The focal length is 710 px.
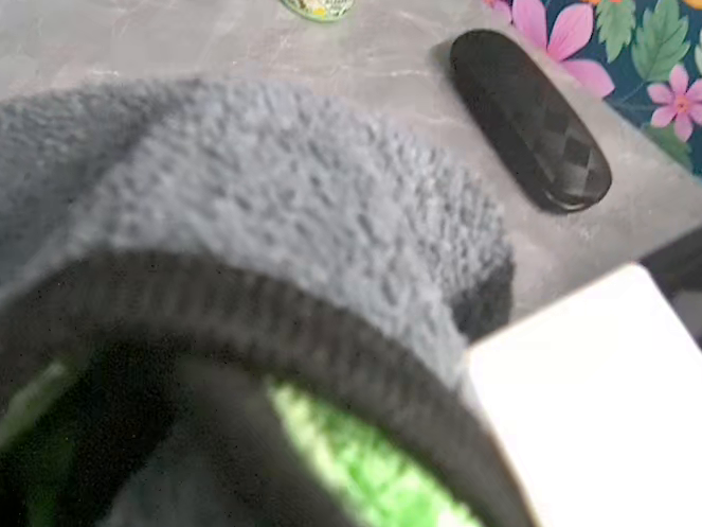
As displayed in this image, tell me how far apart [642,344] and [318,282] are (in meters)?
0.03

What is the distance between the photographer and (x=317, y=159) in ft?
0.22

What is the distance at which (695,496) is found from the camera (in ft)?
0.19

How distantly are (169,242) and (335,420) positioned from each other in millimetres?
19

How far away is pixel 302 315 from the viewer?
2.25 inches

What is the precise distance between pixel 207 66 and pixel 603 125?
1.043 ft

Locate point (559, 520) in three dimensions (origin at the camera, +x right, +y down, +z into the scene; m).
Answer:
(0.018, 0.020, 0.058)

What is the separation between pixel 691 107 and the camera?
1.799 ft

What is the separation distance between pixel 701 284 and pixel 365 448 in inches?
1.53

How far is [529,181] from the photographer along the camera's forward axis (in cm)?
49.1

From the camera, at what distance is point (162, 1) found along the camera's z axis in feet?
1.58

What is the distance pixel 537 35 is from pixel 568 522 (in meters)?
0.61

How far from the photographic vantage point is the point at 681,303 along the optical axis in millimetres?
69

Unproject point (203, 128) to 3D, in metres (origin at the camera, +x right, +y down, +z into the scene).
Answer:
(-0.013, -0.012, 0.068)

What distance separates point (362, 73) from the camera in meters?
0.50

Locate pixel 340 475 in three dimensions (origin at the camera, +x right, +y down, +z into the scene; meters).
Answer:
(-0.001, 0.015, 0.055)

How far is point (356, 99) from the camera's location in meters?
0.48
